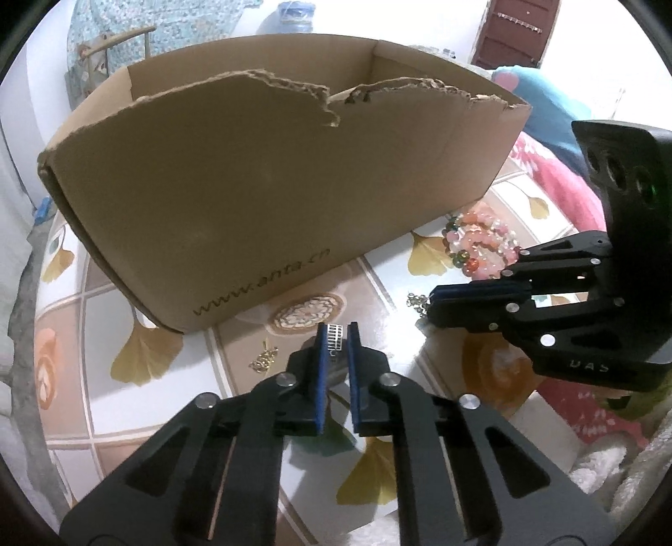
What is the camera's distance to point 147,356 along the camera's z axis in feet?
0.343

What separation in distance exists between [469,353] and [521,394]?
5.0cm

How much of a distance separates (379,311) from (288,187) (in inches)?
3.51

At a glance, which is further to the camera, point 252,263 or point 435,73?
point 435,73

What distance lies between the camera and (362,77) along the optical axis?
0.885ft

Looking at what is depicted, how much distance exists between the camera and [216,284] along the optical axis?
99mm

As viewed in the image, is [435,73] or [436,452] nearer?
[436,452]

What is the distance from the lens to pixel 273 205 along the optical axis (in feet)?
0.274

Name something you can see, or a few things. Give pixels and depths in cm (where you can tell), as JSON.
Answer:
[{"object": "brown cardboard box", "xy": [260, 180], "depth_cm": 7.2}, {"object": "small silver ring", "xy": [335, 337]}, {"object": "table", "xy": [378, 290], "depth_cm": 15.1}, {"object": "small gold trinket", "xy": [264, 359], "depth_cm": 11.8}]

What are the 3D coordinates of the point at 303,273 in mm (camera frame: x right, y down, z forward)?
(-19, 3, 137)

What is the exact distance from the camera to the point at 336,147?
77 millimetres

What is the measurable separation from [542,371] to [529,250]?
0.088 m

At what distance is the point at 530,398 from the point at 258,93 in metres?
0.203

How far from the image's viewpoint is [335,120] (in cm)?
6.7

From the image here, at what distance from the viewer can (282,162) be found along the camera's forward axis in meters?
0.071

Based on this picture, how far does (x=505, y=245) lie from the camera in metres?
0.191

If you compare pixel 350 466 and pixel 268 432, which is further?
pixel 350 466

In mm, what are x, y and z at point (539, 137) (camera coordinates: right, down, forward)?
(432, -278, 374)
